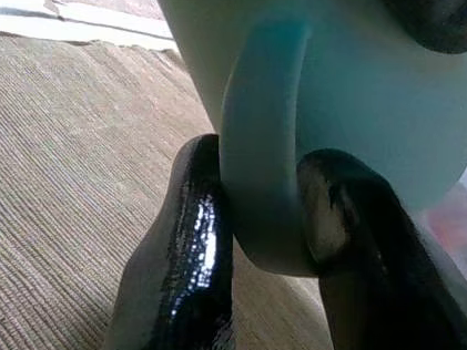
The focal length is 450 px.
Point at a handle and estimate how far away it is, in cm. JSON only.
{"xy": [257, 132], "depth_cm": 7.6}
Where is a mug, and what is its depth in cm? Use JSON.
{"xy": [302, 65], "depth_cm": 7.8}
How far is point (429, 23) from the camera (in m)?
0.076
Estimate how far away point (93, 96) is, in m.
0.179
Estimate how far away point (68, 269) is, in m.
0.104
